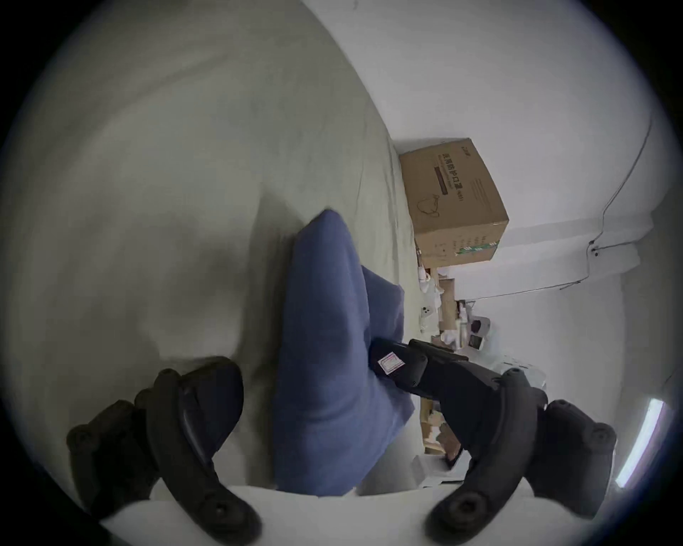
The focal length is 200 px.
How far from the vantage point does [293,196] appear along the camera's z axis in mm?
143

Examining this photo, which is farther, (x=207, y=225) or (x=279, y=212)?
(x=279, y=212)

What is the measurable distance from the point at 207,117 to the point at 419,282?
0.90 meters

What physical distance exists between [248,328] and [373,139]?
0.54 m

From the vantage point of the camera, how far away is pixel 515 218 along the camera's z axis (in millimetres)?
1486

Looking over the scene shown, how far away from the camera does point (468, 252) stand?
40.92 inches

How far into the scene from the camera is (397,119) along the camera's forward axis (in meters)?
0.86

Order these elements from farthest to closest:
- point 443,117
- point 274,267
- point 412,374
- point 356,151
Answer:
point 443,117, point 356,151, point 412,374, point 274,267

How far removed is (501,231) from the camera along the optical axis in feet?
2.60

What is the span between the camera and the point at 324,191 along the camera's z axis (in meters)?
0.19

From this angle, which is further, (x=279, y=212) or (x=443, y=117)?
(x=443, y=117)

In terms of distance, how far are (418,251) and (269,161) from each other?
1049mm

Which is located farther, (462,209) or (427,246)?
(427,246)

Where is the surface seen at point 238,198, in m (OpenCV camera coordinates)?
(-0.058, -0.042, 0.099)

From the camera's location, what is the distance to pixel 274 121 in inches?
5.10

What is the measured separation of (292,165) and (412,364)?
0.653 feet

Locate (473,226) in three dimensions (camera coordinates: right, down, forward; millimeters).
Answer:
(605, -220, 790)

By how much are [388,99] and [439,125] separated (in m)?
0.33

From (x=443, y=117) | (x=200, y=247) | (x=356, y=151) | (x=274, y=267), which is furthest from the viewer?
(x=443, y=117)

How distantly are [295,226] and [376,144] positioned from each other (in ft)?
1.58

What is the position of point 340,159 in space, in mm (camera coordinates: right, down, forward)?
(-2, -147, 234)

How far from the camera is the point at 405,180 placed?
1025 millimetres

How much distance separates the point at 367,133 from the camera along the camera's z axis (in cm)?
41.4
